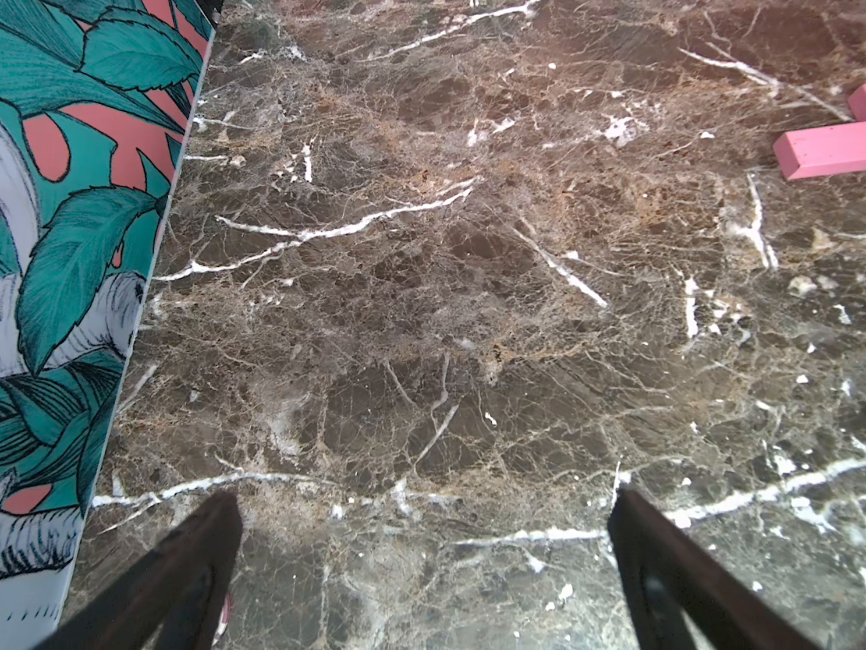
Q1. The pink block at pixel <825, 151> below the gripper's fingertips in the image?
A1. nope

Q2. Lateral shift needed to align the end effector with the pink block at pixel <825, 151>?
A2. right 28.0 centimetres

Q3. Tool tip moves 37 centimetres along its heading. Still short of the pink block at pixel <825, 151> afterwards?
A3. nope

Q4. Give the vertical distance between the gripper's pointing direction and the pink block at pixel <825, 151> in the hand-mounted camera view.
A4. up 4.6 centimetres

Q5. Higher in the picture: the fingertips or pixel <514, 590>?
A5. the fingertips

